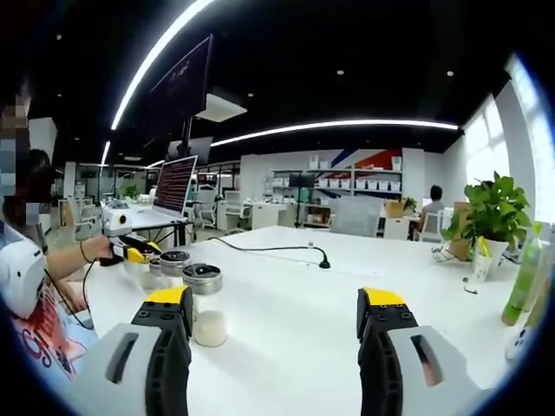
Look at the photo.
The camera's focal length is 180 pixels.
Q: Say which is nearer to the lens: pixel (363, 109) or pixel (306, 157).
A: Pixel (363, 109)
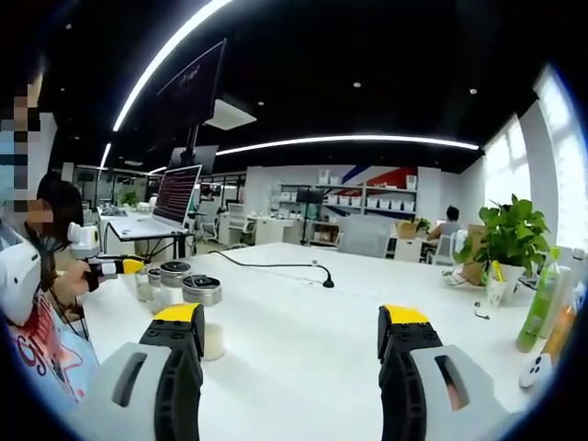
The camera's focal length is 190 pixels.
Q: Say which is nearer to the lens: pixel (304, 247) or pixel (178, 221).
A: Pixel (178, 221)
